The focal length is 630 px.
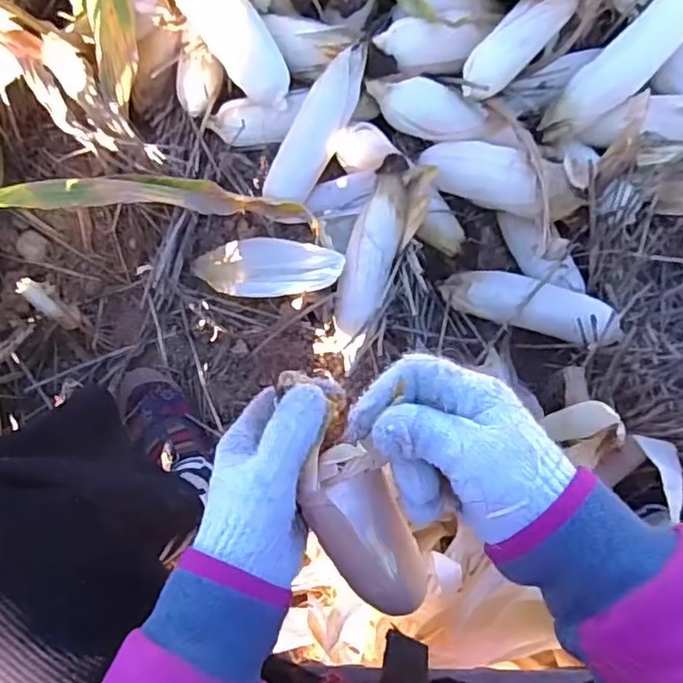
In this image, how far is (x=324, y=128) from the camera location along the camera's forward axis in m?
0.790

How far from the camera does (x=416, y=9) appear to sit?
819 millimetres

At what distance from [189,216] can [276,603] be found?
58.1cm

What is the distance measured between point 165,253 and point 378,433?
1.837ft

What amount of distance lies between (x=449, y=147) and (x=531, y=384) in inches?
12.30

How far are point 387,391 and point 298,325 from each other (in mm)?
442

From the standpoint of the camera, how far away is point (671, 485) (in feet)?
2.011

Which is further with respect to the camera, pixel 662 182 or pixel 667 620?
pixel 662 182

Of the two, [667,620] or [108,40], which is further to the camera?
[108,40]

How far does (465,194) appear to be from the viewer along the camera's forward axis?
834 mm

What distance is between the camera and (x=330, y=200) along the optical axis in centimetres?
82.3

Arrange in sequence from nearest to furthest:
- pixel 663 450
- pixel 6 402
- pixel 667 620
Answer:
1. pixel 667 620
2. pixel 663 450
3. pixel 6 402

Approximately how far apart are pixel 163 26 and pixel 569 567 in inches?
32.20

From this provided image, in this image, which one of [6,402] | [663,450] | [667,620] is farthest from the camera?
[6,402]

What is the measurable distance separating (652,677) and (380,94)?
0.717 meters

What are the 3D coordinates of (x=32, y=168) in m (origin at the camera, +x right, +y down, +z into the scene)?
(-0.443, -0.243, 0.871)

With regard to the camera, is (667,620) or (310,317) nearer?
(667,620)

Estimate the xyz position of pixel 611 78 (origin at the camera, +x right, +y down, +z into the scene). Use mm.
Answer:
(315, -308, 836)

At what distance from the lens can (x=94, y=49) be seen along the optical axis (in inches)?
31.30

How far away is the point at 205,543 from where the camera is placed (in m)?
0.340

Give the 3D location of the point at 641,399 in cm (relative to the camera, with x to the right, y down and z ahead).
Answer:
(30.2, 6.4, 68.1)

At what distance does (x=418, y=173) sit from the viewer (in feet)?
2.621

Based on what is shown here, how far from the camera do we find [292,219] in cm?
82.9
